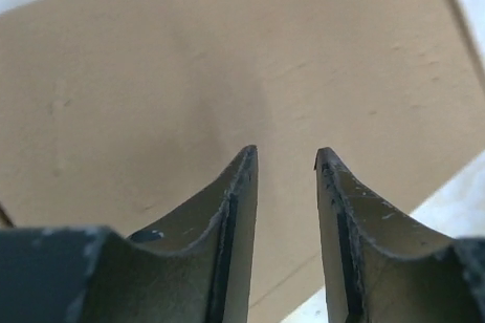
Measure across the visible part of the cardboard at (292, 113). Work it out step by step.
Actual span ≈ 25.6 cm
Opposite edges: (6, 224), (472, 44)
Apparent span = √((472 - 6)² + (224 - 44)²) = 500 px
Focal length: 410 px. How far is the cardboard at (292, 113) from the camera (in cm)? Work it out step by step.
Depth = focal length · actual span / apparent span = 410 · 25.6 / 500 = 21.0 cm
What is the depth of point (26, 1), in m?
0.213
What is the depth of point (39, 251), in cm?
3.3
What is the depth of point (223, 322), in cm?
7.2
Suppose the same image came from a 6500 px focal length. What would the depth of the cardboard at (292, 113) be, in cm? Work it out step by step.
Depth = focal length · actual span / apparent span = 6500 · 25.6 / 500 = 332.8 cm
